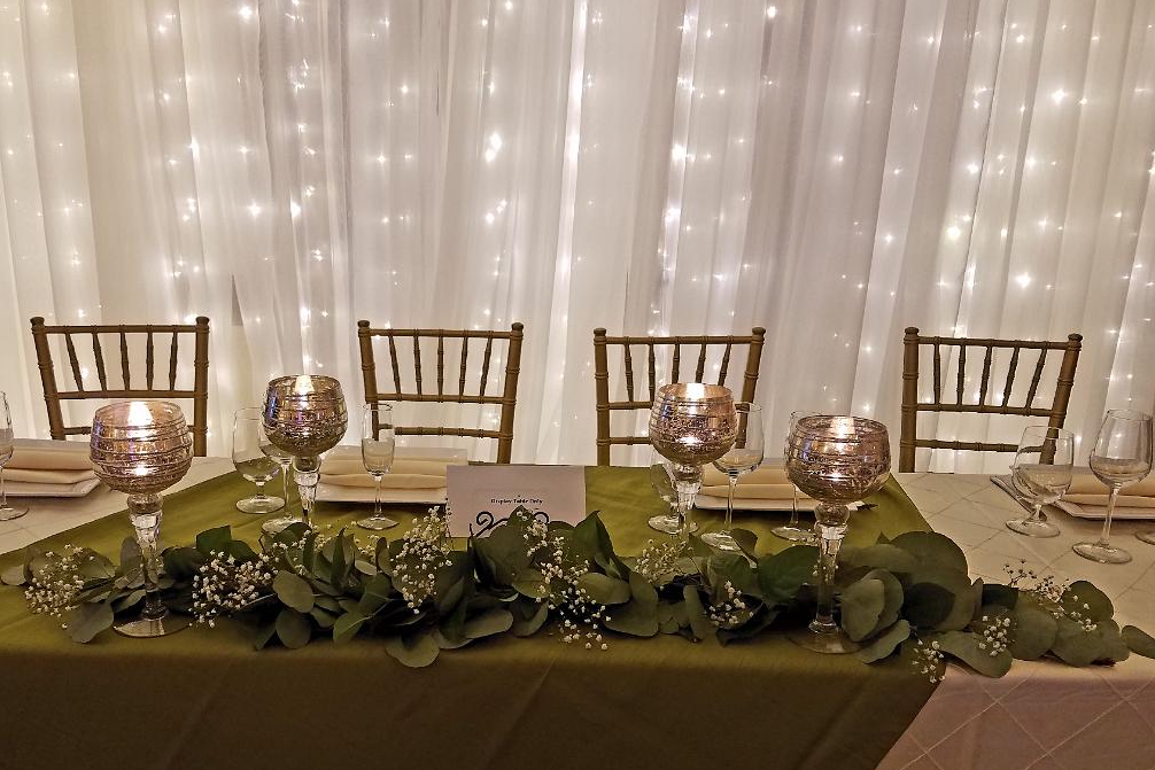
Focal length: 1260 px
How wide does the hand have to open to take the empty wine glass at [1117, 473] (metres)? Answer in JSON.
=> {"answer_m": 0.08}
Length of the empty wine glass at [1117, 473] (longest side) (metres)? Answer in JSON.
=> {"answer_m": 0.22}
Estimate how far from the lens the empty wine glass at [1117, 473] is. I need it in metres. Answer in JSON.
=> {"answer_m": 1.81}
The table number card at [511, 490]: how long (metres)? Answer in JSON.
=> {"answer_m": 0.19}
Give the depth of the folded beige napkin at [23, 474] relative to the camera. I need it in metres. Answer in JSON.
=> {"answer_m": 1.98}
